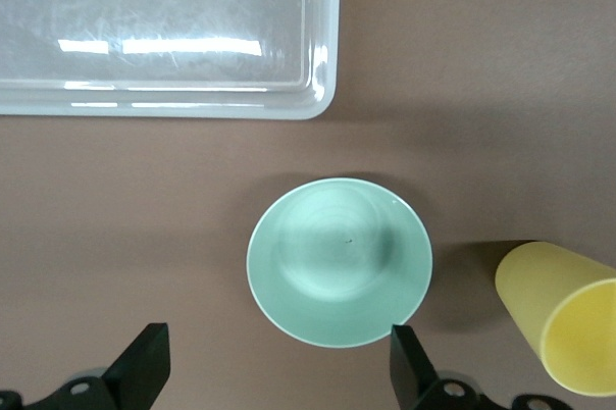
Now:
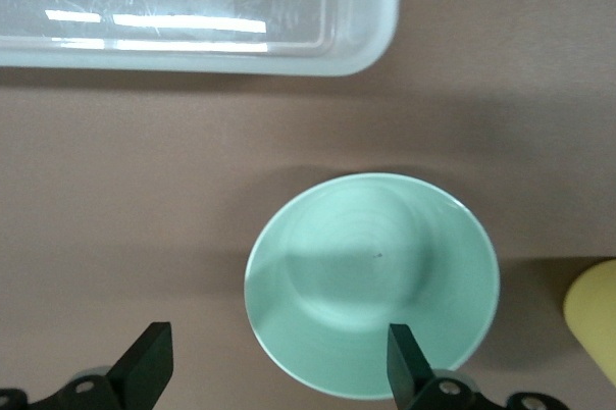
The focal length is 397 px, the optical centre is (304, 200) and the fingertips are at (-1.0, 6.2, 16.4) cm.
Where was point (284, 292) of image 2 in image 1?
[277, 271]
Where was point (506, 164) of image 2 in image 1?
[444, 170]
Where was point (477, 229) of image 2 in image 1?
[419, 225]
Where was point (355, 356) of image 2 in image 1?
[332, 318]
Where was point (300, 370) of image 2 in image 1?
[290, 327]
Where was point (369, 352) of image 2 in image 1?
[344, 315]
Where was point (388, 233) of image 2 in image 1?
[356, 223]
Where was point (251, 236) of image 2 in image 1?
[250, 227]
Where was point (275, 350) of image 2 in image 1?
[271, 313]
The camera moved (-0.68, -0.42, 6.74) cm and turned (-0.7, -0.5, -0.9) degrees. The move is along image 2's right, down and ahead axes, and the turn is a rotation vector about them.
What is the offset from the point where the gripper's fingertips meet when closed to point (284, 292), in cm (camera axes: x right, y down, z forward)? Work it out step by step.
Match in image 1: (277, 271)
Lens distortion: small
Without the rotation = (277, 271) rotated by (0.7, 0.5, 0.9) degrees = (279, 266)
Disparity in y = 266 - 292 = -26 px
Pixels from centre = 266 - 200 = 66 px
Depth = (focal length · move down - pixels from centre · move ahead) / disparity = (397 · (-0.42) - 66 · 6.74) / (-26) = (-166.74 - 444.84) / (-26) = -611.58 / (-26) = 23.5 cm
Right of the camera = (x - centre x) · depth / focal length = (284 - 304) · 23.5 / 397 = -1.2 cm
Down from the camera = (y - centre y) · depth / focal length = (292 - 200) · 23.5 / 397 = 5.4 cm
Offset = (right, down, depth) - fingertips = (-1.2, 5.4, 23.5) - (-1.0, 6.2, 16.4) = (-0.2, -0.8, 7.1) cm
Between the fingers? no
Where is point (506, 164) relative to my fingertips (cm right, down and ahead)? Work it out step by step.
Match in image 1: (444, 170)
Lens distortion: small
Without the rotation = (444, 170) rotated by (0.7, 0.5, 0.9) degrees = (449, 167)
Disparity in x = 449 - 506 = -57 px
Pixels from centre = 449 - 304 = 145 px
Depth = (focal length · move right - pixels from centre · move ahead) / disparity = (397 · (-0.68) - 145 · 6.74) / (-57) = (-269.96 - 977.3) / (-57) = -1247.26 / (-57) = 21.9 cm
Right of the camera ≈ 11.3 cm
Down from the camera ≈ -2.0 cm
Offset = (right, down, depth) - fingertips = (11.3, -2.0, 21.9) - (-1.0, 6.2, 16.4) = (12.3, -8.2, 5.5) cm
Between the fingers? no
